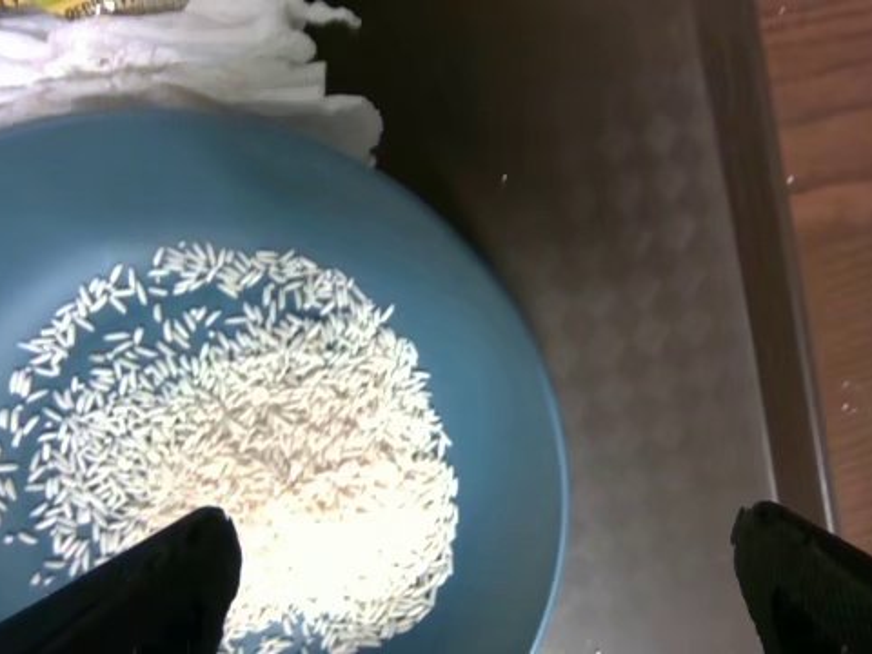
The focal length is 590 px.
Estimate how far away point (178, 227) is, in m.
0.183
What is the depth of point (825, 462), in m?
0.232
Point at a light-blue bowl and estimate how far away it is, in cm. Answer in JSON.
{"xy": [55, 198], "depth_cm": 16.0}
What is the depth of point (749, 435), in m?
0.225
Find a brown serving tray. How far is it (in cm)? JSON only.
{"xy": [580, 137], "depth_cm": 20.8}
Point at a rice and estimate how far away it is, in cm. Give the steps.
Location: (249, 409)
Opposite edges: (28, 447), (445, 447)
Span in the image = 445 - 28 = 417 px
Real span ≈ 13.0 cm
Distance = focal length · real span / span in the image = 590 · 13.0 / 417 = 18.4 cm
